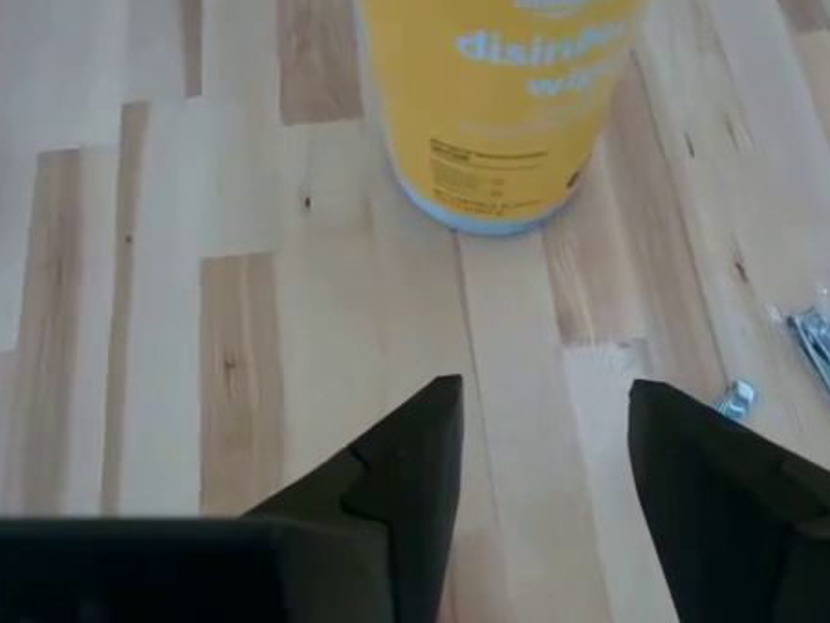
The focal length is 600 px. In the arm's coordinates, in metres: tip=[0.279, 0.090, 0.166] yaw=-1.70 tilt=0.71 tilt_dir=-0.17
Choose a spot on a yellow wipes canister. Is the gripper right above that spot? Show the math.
Yellow wipes canister: at (499, 37)
Spot straight below the gripper: (501, 464)
Gap right in the picture ≈ -0.007 m
Gap up in the picture ≈ 0.113 m
Picture right, in the arm's axes = (cos(yaw), sin(yaw)) = (cos(-1.70), sin(-1.70)) = (-0.129, -0.992)
Picture up, in the arm's axes = (-sin(yaw), cos(yaw)) = (0.992, -0.129)
Move = gap right × picture right + gap up × picture up = -0.007 × (-0.129, -0.992) + 0.113 × (0.992, -0.129) = (0.113, -0.008) m
Goal = tip + move = (0.279, 0.090) + (0.113, -0.008) = (0.392, 0.082) m
Distance to move = √(0.113² + (-0.008)²) = 0.113 m
Lined up (within 0.02 m)? 0.113 ≥ 0.02, so no
